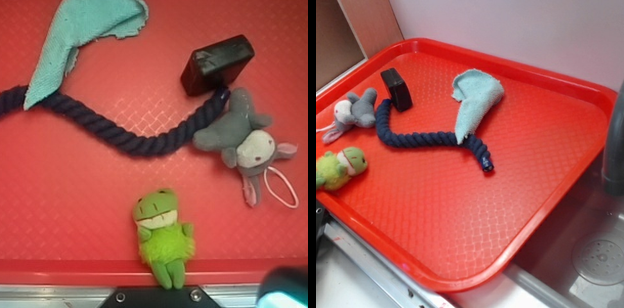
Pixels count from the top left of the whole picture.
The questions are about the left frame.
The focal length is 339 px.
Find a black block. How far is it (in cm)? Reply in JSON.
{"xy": [216, 66], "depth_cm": 25.6}
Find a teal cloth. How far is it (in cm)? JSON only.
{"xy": [79, 34], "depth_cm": 28.8}
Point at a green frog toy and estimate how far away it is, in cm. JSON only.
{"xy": [162, 234], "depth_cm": 25.5}
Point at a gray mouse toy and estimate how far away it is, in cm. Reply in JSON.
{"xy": [244, 139], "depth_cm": 26.5}
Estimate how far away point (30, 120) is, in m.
0.294
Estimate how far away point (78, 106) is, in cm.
28.2
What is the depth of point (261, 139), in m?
0.255
